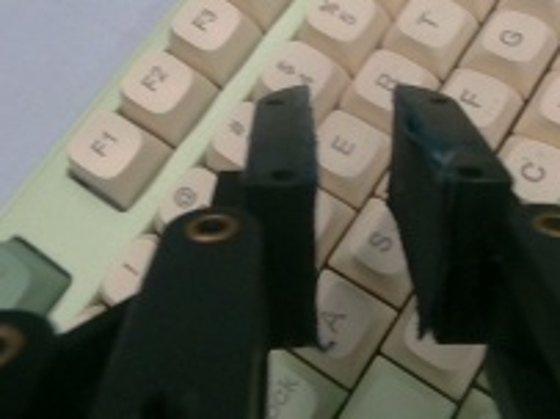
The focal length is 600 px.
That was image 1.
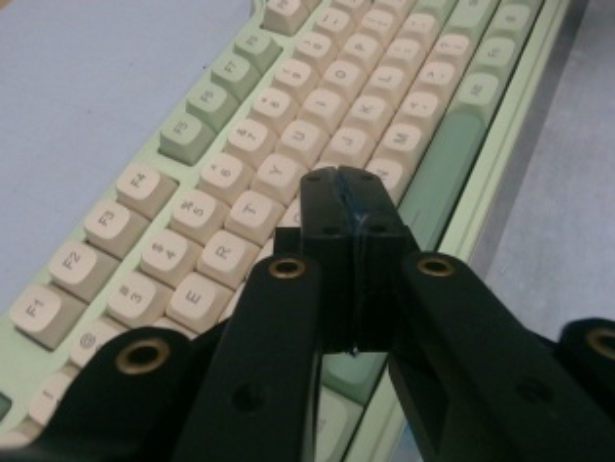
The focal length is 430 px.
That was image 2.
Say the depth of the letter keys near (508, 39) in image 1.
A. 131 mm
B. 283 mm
A
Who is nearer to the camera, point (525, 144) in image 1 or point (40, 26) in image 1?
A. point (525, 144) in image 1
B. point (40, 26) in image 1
A
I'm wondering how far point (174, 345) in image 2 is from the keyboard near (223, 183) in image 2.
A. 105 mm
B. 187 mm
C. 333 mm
A
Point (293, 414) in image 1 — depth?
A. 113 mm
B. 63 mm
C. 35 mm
A
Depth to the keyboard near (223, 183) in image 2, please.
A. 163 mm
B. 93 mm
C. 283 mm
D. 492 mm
A
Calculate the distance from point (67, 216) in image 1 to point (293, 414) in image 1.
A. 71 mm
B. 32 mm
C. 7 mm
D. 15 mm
A
